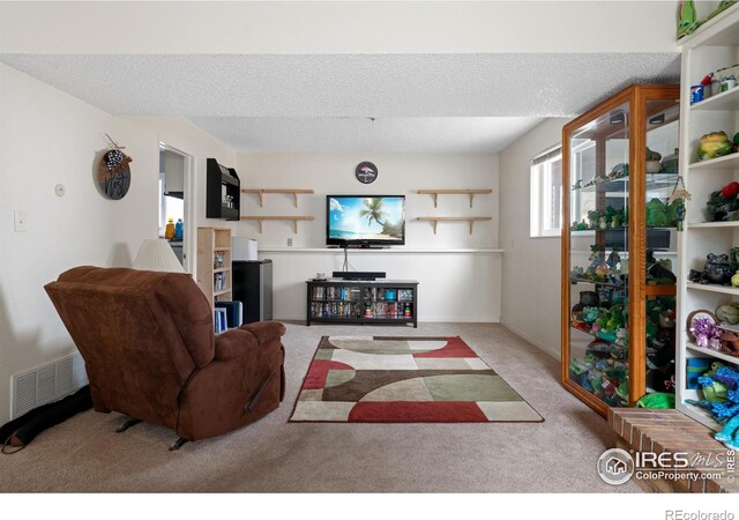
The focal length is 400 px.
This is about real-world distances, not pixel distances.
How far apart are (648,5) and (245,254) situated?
4541mm

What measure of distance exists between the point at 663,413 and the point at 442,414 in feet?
3.83

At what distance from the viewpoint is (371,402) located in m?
2.69

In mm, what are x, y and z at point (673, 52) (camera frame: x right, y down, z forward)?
(1617, -1102, 2105)

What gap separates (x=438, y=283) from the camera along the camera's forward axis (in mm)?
5684

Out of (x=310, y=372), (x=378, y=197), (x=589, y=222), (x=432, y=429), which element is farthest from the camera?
(x=378, y=197)

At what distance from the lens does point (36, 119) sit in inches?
96.3

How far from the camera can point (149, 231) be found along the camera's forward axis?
3.54 metres

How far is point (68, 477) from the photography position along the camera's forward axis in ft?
5.94

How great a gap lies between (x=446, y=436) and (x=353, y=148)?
4061 mm

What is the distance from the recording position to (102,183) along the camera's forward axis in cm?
295

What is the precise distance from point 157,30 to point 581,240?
2988 mm

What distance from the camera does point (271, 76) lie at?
238 centimetres

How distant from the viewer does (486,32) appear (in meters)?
2.10

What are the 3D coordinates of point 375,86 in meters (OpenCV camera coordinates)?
(0.04, -1.10, 2.51)

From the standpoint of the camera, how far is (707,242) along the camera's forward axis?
2070mm

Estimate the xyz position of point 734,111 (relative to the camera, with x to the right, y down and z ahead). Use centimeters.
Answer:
(191, -77, 207)

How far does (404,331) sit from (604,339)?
2.68 metres

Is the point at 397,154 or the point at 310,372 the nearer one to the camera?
the point at 310,372

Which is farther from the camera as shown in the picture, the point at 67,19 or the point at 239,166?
the point at 239,166

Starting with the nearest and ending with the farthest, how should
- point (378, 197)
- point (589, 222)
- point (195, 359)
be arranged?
point (195, 359) < point (589, 222) < point (378, 197)

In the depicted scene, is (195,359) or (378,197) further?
(378,197)

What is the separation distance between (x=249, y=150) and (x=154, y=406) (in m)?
4.25
